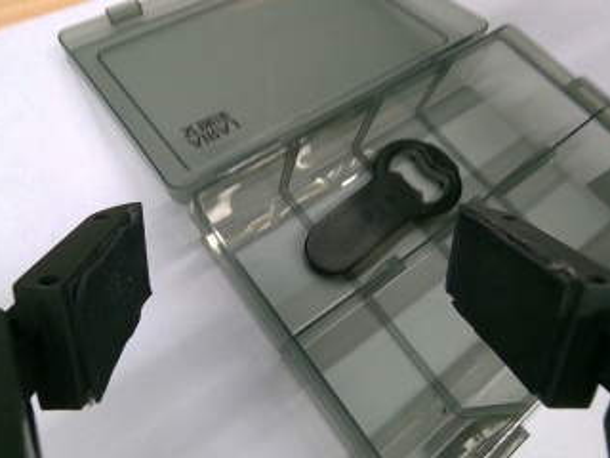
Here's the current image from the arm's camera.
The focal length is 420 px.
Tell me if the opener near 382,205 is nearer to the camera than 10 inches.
yes
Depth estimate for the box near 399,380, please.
roughly 7.0 inches
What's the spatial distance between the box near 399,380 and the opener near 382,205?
roughly 3.1 inches
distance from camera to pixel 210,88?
roughly 8.8 inches
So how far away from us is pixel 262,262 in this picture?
roughly 7.4 inches
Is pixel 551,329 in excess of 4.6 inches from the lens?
no
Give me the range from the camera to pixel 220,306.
roughly 7.0 inches
